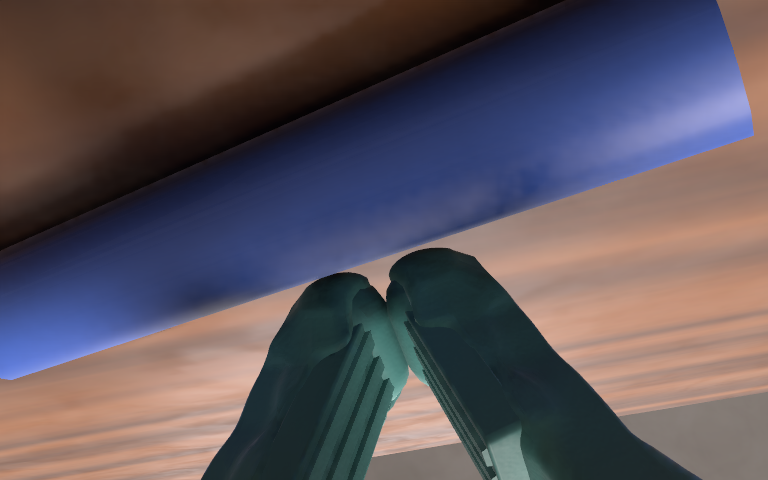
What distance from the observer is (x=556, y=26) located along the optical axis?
0.070 metres

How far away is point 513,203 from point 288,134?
0.091 ft

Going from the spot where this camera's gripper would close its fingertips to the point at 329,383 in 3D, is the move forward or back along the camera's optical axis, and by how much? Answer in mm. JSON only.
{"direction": "back", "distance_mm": 23}

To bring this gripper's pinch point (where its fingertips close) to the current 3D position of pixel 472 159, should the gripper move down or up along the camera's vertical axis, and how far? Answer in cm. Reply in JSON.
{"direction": "up", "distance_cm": 2.0}

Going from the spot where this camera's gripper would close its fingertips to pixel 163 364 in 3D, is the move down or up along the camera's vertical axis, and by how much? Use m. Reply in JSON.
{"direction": "down", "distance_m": 0.021}

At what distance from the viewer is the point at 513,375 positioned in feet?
0.293

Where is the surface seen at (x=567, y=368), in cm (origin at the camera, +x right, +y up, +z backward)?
(2.3, -1.6, -8.9)

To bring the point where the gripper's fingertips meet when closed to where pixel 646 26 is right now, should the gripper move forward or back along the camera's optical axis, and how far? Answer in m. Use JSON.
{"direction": "back", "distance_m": 0.057}

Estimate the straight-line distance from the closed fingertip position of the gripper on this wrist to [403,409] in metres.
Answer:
0.189

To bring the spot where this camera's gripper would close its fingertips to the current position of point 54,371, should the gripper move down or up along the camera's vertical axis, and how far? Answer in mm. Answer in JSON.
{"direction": "down", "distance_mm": 22}

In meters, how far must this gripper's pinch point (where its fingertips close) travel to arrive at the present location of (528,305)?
0.071

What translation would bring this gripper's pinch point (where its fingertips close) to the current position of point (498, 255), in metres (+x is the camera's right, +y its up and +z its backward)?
(0.021, 0.009, -0.025)

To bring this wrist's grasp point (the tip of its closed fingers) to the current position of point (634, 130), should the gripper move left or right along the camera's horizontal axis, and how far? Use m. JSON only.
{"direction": "right", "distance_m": 0.022}

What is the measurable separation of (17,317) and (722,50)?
94 mm

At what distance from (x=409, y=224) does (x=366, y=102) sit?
0.014 m

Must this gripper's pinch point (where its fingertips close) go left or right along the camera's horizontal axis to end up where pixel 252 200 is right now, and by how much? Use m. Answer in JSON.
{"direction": "left", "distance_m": 0.018}

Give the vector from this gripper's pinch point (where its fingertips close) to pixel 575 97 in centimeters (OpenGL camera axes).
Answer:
(1.6, 2.6, 5.4)

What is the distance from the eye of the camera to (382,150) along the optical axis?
0.251ft

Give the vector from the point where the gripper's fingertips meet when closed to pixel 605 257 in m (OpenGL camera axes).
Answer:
(0.047, 0.008, -0.035)

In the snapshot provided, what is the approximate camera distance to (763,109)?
106 millimetres
